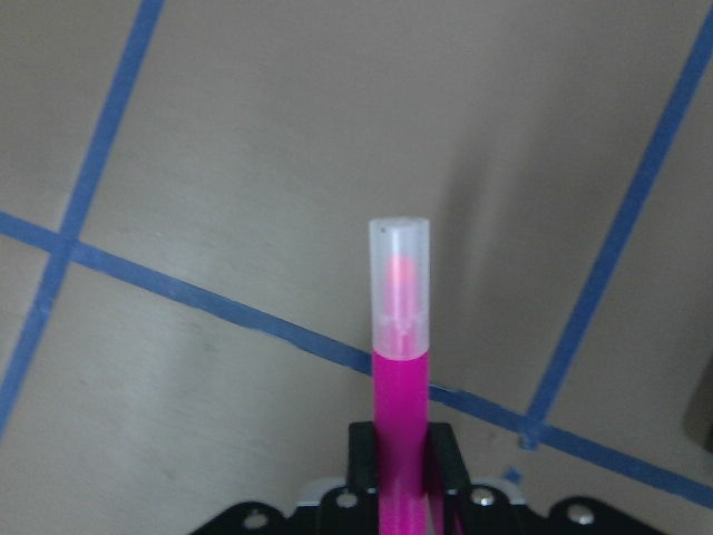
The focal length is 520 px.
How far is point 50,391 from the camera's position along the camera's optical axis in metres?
0.25

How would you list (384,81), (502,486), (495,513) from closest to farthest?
(495,513)
(502,486)
(384,81)

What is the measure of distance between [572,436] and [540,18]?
0.641ft

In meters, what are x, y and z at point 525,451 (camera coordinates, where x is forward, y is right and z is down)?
(0.250, 0.080, 0.088)

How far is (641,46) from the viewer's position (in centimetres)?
23.3

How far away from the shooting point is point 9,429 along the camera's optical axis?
0.820 ft

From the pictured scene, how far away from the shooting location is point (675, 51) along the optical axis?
233 millimetres

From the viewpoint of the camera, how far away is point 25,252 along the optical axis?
0.24 meters

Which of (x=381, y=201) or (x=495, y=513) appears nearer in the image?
(x=495, y=513)

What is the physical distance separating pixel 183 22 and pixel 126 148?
0.206ft

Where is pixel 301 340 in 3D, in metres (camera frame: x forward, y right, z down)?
(0.246, -0.028, 0.034)

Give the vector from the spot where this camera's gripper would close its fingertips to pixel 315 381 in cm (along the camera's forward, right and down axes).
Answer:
(8.7, -3.3, -0.4)

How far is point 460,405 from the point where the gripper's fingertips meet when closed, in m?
0.10

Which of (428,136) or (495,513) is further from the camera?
(428,136)

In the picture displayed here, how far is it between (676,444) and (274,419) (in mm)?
195

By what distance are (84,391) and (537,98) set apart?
254 millimetres

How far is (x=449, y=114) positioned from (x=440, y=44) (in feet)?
0.10

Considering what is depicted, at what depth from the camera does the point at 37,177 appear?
24.0 centimetres

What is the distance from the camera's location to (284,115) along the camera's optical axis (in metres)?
0.24

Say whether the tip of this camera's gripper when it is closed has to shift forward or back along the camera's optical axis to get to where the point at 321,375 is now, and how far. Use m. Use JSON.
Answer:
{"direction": "forward", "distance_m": 0.087}

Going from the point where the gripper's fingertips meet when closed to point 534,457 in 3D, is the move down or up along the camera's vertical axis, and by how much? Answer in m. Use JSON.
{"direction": "down", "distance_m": 0.033}

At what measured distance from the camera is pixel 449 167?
23.9 cm

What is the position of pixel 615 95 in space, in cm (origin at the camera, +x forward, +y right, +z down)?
(23.5, 11.7, -8.0)

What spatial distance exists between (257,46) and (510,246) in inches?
5.83

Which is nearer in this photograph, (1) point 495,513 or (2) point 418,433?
(1) point 495,513

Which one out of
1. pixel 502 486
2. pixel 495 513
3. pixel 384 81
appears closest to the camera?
pixel 495 513

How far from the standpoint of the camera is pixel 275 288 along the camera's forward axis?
0.24 m
